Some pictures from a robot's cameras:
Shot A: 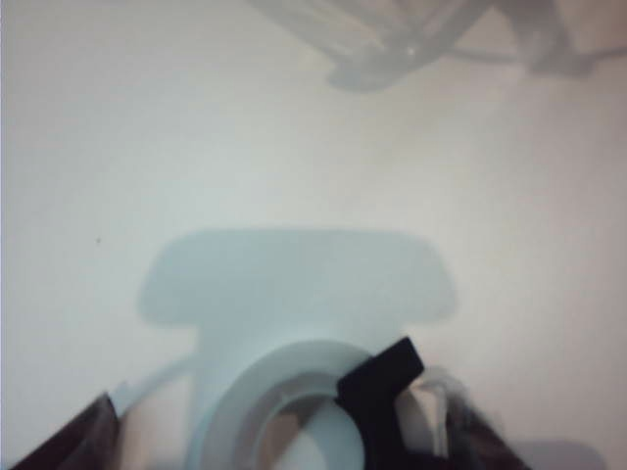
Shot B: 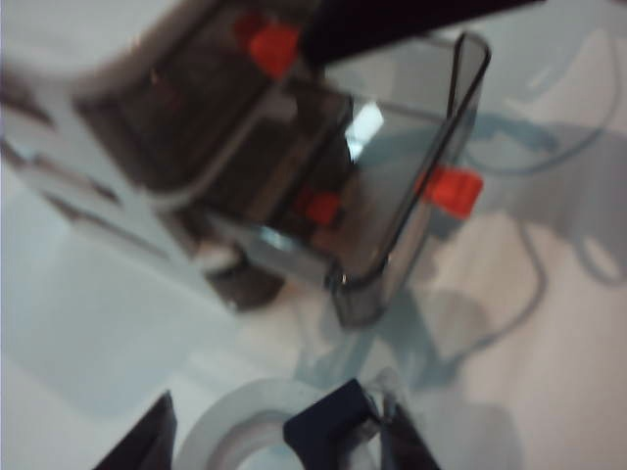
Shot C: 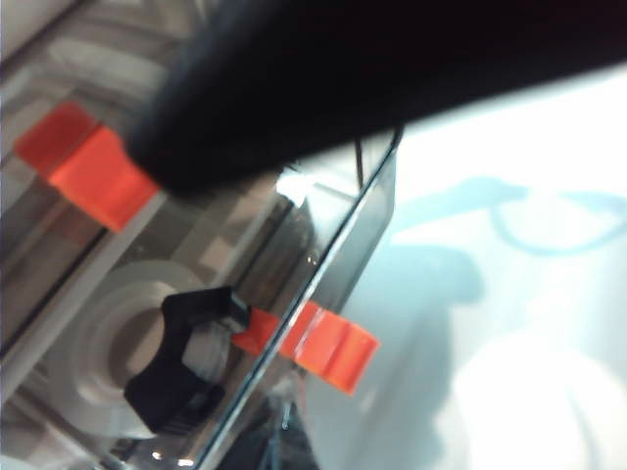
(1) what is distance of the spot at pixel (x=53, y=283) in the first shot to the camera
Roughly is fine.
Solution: I'd say 5 in.
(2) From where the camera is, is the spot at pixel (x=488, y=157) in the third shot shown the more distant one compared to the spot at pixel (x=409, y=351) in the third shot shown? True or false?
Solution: True.
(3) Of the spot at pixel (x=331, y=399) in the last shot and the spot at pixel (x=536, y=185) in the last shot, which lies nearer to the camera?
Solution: The spot at pixel (x=331, y=399) in the last shot is in front.
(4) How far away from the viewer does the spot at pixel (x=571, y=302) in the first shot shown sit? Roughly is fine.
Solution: Depth: 5 in.
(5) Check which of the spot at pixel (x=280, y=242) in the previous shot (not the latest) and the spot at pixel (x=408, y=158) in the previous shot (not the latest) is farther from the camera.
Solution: The spot at pixel (x=408, y=158) in the previous shot (not the latest).
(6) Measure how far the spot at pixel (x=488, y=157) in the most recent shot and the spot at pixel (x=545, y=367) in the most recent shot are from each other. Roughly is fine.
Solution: Best guess: 4 in.
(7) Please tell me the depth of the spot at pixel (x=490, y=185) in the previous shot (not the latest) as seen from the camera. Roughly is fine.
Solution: Looks like 11 in.
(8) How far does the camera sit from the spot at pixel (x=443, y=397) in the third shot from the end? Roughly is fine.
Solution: About 4 in from the camera.
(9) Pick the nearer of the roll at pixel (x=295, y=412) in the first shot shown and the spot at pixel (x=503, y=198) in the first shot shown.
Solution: The roll at pixel (x=295, y=412) in the first shot shown is closer to the camera.
